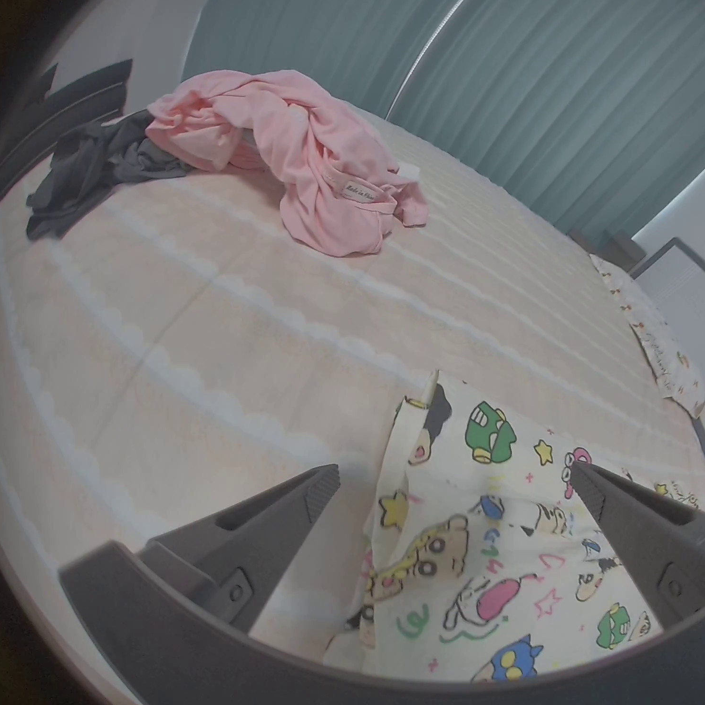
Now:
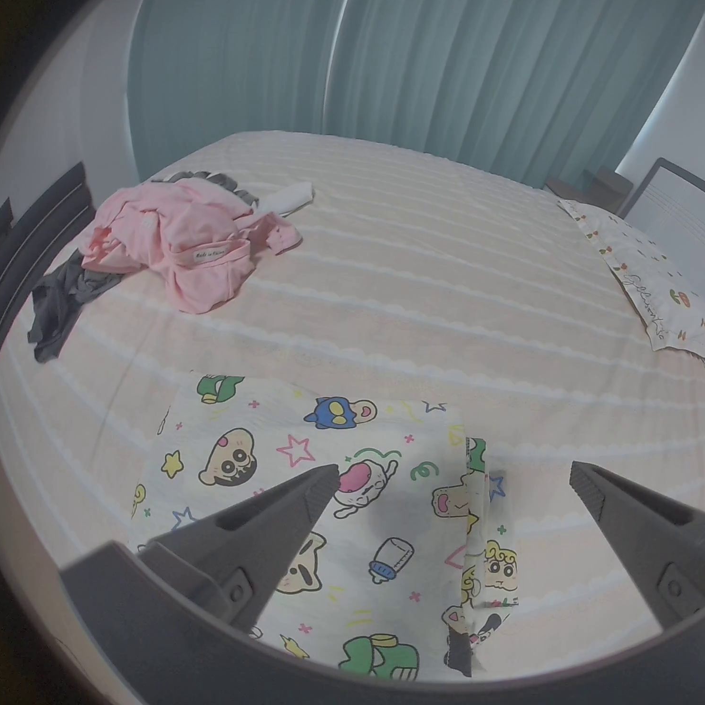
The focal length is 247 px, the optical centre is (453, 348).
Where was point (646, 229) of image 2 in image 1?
[652, 296]
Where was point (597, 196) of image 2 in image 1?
[611, 255]
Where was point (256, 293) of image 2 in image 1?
[400, 259]
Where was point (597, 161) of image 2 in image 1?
[618, 225]
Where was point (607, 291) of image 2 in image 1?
[631, 343]
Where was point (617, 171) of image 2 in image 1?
[634, 238]
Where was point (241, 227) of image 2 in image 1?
[390, 182]
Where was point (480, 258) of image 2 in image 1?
[559, 293]
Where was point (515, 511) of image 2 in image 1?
hidden
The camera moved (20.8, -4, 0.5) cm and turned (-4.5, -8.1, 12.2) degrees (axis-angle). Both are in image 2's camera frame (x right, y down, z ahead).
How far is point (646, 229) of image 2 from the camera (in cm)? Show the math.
Same point in image 1: (652, 296)
Lens distortion: too large to triangulate
Depth by eye ≈ 88.4 cm
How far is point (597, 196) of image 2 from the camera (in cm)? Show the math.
Same point in image 1: (611, 255)
Lens distortion: too large to triangulate
Depth by eye ≈ 116.3 cm
